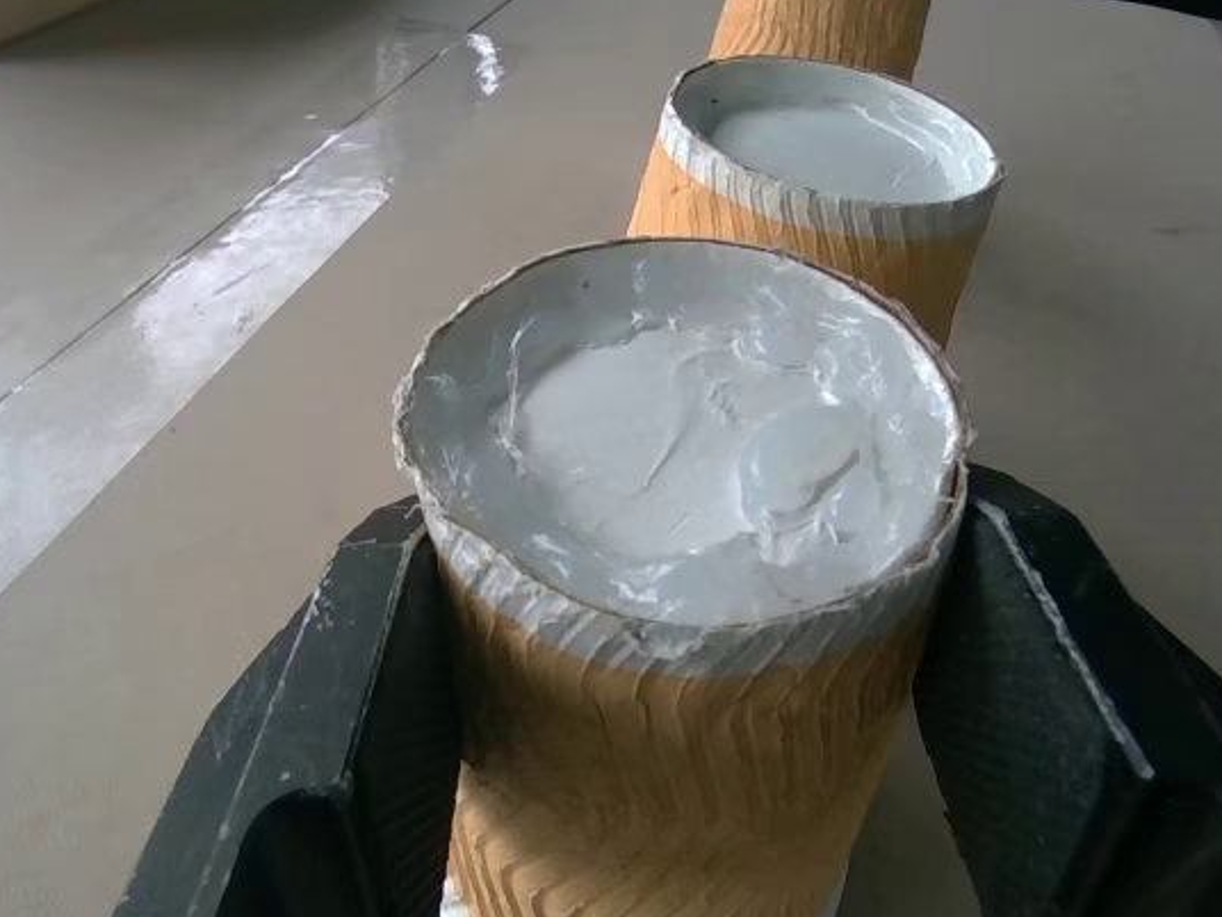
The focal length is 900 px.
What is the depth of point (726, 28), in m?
0.253
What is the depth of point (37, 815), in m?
0.133
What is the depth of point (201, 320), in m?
0.225
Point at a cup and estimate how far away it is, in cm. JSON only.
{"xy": [682, 450], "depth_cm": 8.6}
